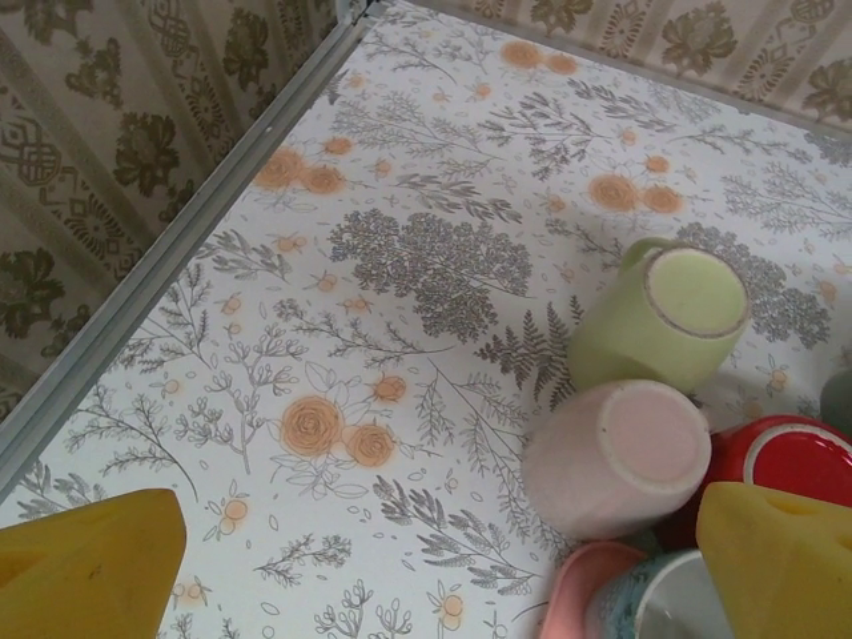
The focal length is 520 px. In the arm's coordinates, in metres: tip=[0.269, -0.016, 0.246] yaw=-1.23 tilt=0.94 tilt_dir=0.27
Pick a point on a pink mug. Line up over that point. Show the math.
Pink mug: at (617, 459)
Where the gripper would land: (406, 568)
Offset right in the image ≈ 0.091 m
Offset up in the image ≈ 0.039 m
Image right, in the arm's axes = (cos(yaw), sin(yaw)) = (cos(-1.23), sin(-1.23)) = (0.334, -0.942)
Image up, in the arm's axes = (-sin(yaw), cos(yaw)) = (0.942, 0.334)
Move = offset right × image right + offset up × image up = 0.091 × (0.334, -0.942) + 0.039 × (0.942, 0.334) = (0.067, -0.073) m
Goal = tip + move = (0.269, -0.016) + (0.067, -0.073) = (0.336, -0.089) m
Distance to move = √(0.067² + (-0.073)²) = 0.099 m
Lined up before the move (within 0.02 m)? 0.099 ≥ 0.02, so no
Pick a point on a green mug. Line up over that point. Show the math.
Green mug: at (670, 320)
Where the gripper would land: (406, 568)
Offset right in the image ≈ 0.131 m
Offset up in the image ≈ 0.109 m
Image right, in the arm's axes = (cos(yaw), sin(yaw)) = (cos(-1.23), sin(-1.23)) = (0.334, -0.942)
Image up, in the arm's axes = (-sin(yaw), cos(yaw)) = (0.942, 0.334)
Move = offset right × image right + offset up × image up = 0.131 × (0.334, -0.942) + 0.109 × (0.942, 0.334) = (0.146, -0.087) m
Goal = tip + move = (0.269, -0.016) + (0.146, -0.087) = (0.415, -0.103) m
Distance to move = √(0.146² + (-0.087)²) = 0.170 m
Lined up before the move (within 0.02 m)? 0.170 ≥ 0.02, so no
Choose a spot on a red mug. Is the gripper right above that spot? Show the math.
Red mug: at (791, 453)
Where the gripper would land: (406, 568)
Offset right in the image ≈ 0.188 m
Offset up in the image ≈ 0.045 m
Image right, in the arm's axes = (cos(yaw), sin(yaw)) = (cos(-1.23), sin(-1.23)) = (0.334, -0.942)
Image up, in the arm's axes = (-sin(yaw), cos(yaw)) = (0.942, 0.334)
Move = offset right × image right + offset up × image up = 0.188 × (0.334, -0.942) + 0.045 × (0.942, 0.334) = (0.105, -0.162) m
Goal = tip + move = (0.269, -0.016) + (0.105, -0.162) = (0.374, -0.178) m
Distance to move = √(0.105² + (-0.162)²) = 0.193 m
Lined up (within 0.02 m)? 0.193 ≥ 0.02, so no
